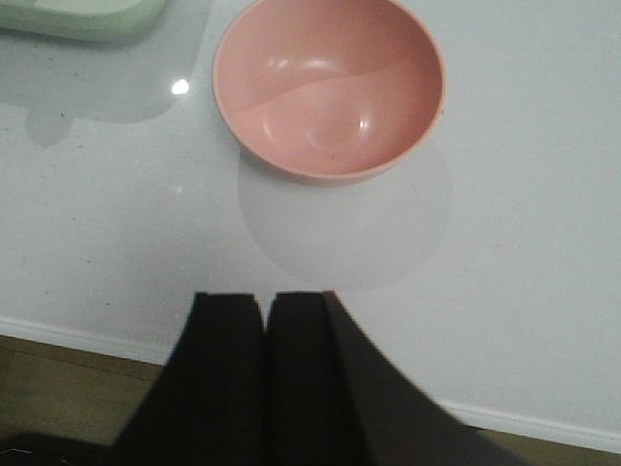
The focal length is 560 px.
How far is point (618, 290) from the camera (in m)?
0.331
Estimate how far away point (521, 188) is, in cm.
35.7
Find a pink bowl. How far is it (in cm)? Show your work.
Pixel: (328, 73)
Opposite edges: (213, 81), (442, 81)
Span in the image = 442 − 213 = 229 px
Real span ≈ 13.5 cm
Distance = focal length × real span / span in the image = 560 × 13.5 / 229 = 33.0 cm
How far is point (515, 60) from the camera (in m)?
0.395
